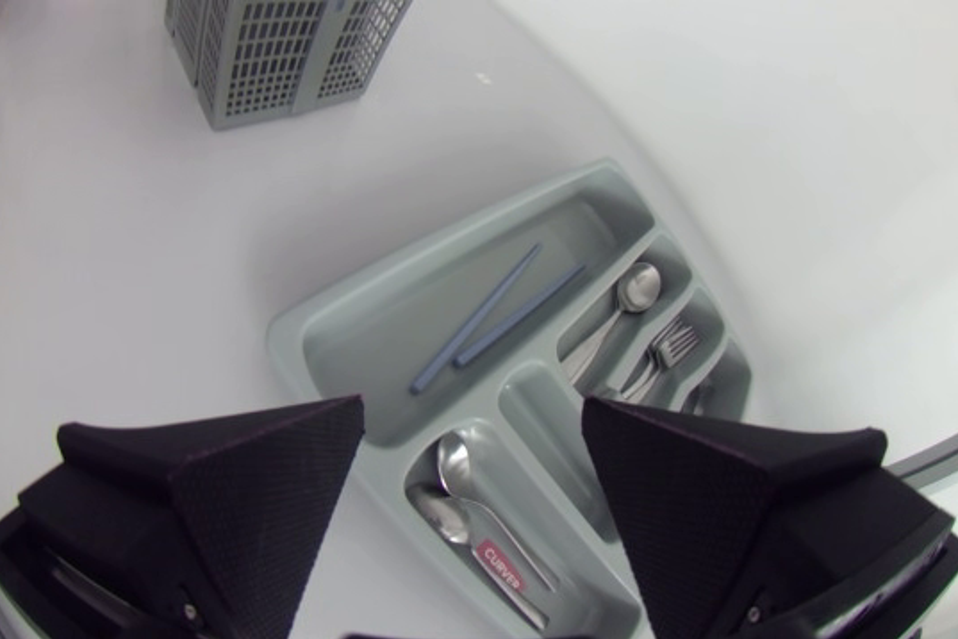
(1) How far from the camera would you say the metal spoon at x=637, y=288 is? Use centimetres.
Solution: 36.3 cm
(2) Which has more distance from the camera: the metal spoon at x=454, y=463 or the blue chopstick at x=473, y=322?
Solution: the blue chopstick
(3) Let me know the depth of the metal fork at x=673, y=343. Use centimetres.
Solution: 36.4 cm
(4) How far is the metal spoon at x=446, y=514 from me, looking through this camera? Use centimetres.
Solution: 19.5 cm
